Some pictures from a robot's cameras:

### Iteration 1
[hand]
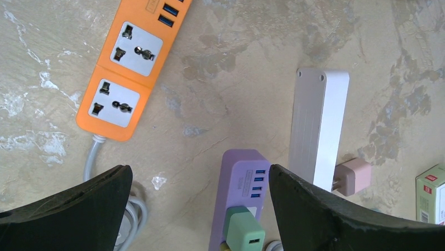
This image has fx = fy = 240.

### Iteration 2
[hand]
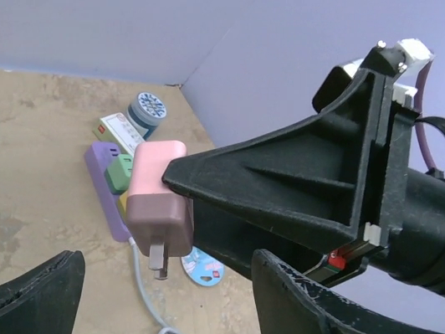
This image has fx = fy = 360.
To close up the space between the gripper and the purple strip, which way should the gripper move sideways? left
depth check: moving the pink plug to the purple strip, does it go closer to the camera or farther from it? farther
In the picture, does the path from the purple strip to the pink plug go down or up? down
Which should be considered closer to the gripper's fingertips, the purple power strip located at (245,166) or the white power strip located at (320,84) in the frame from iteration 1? purple power strip
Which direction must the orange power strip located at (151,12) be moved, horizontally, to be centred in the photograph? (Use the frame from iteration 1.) right
